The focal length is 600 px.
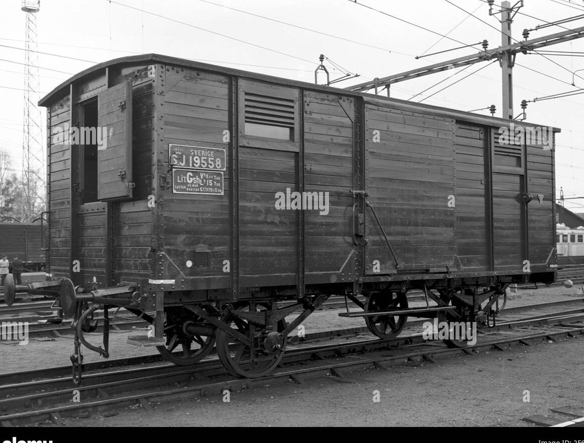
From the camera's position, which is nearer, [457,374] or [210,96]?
[210,96]

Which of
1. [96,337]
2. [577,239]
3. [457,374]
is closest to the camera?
[457,374]

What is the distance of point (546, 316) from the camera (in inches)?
556

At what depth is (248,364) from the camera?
26.4 feet

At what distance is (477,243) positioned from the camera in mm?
10196

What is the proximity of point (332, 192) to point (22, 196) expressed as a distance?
50.2 metres

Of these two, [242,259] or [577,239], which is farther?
[577,239]

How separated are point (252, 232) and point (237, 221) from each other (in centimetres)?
28

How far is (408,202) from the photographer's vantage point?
29.9 feet

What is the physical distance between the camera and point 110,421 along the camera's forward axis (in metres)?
6.18

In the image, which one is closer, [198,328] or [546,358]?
[198,328]

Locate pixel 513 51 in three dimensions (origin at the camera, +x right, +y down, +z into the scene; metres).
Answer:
(6.22, -4.78, 16.77)

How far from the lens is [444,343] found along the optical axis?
10.7m

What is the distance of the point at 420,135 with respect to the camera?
368 inches

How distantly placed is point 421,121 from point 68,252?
560cm

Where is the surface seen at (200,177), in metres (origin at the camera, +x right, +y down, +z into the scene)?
(-1.07, -0.51, 7.05)

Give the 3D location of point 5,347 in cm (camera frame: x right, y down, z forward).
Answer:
(-507, 223, 1070)

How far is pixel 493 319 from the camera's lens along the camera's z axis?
1133 cm

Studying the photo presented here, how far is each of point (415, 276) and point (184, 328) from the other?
3.59m

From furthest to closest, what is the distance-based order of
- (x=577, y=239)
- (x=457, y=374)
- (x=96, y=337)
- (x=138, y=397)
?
1. (x=577, y=239)
2. (x=96, y=337)
3. (x=457, y=374)
4. (x=138, y=397)

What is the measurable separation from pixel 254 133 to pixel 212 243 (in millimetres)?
1509

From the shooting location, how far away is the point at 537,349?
10330mm

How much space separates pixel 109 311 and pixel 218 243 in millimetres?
8000
